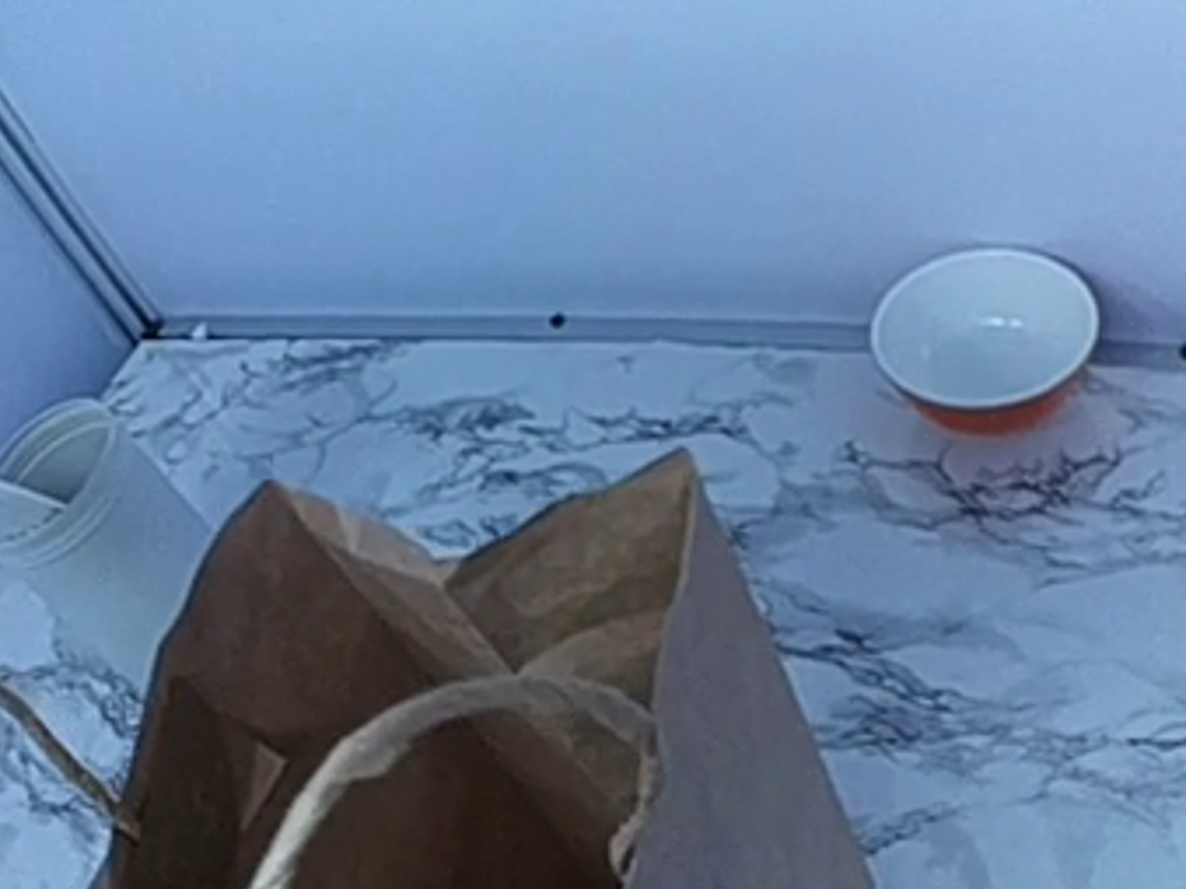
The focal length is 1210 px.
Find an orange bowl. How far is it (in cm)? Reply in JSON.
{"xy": [984, 334], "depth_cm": 63.2}
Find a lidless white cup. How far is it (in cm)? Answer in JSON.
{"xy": [113, 561], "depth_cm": 61.4}
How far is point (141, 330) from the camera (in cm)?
100.3
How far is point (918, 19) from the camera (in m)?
0.54
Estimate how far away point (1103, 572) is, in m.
0.55
